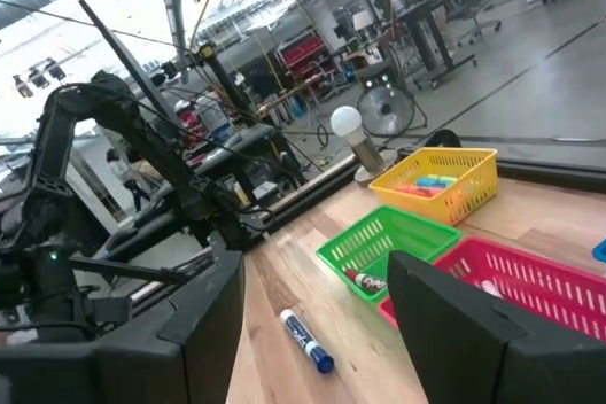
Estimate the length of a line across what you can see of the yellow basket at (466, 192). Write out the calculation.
Physical span ≈ 17.0 cm
Edge pixels: (371, 183), (497, 187)
Apparent span = √((497 − 371)² + (187 − 183)²) = 126 px
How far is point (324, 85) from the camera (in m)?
3.978
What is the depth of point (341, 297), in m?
0.456
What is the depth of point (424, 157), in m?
0.583
